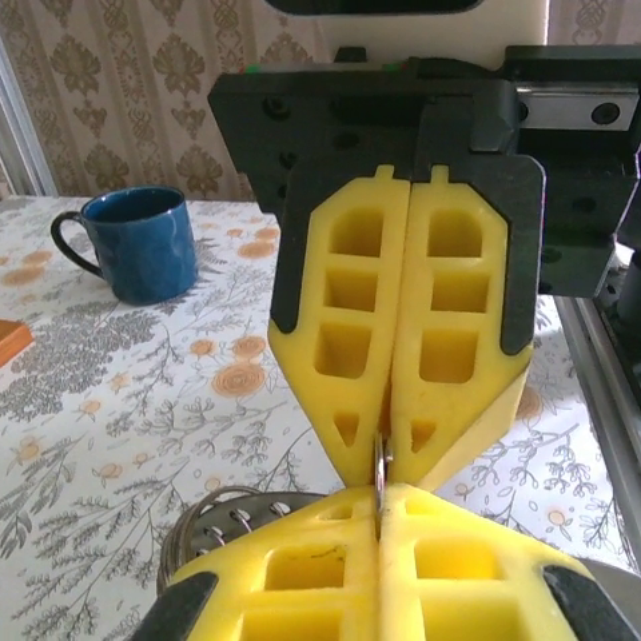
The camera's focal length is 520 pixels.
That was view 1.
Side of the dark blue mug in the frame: left.
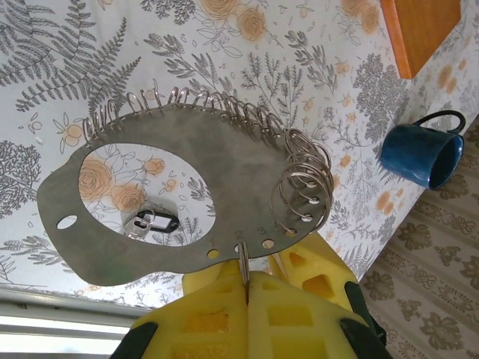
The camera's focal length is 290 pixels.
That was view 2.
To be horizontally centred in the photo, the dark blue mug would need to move left.
